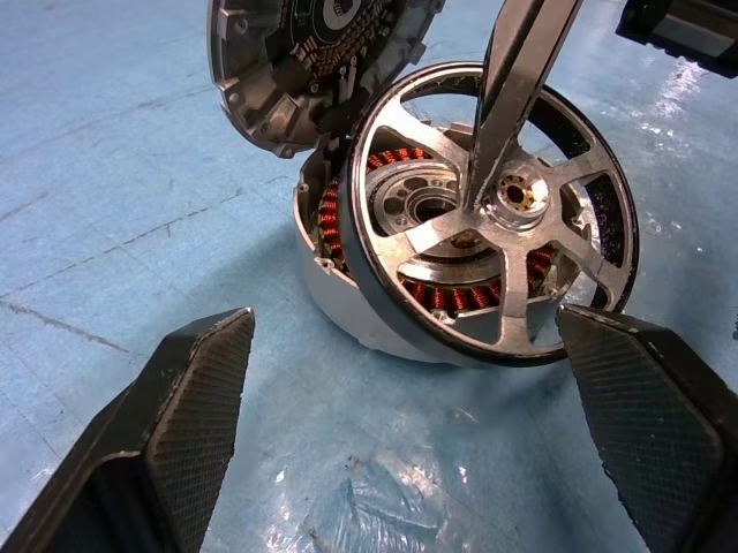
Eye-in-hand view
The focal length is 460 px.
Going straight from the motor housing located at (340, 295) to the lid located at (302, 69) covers 6.2 centimeters.
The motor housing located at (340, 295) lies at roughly 12.2 centimeters from the camera.
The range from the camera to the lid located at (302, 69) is 12.3 centimeters.
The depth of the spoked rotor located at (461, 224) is 11.3 centimeters.
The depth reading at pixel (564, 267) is 12.6 centimeters.
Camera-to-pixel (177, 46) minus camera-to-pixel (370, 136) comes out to 13.8 centimeters.
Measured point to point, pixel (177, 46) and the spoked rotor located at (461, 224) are 23.1 centimeters apart.
